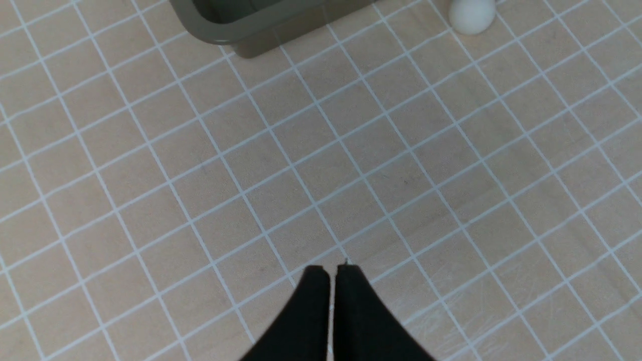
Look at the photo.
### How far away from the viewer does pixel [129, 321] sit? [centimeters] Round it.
36 centimeters.

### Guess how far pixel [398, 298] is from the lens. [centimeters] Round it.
37 centimeters.

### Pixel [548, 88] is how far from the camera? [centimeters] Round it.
41 centimeters.

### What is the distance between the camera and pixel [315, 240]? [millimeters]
376 millimeters.

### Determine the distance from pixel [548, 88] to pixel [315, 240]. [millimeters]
253 millimeters.

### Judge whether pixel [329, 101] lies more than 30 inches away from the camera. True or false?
False.

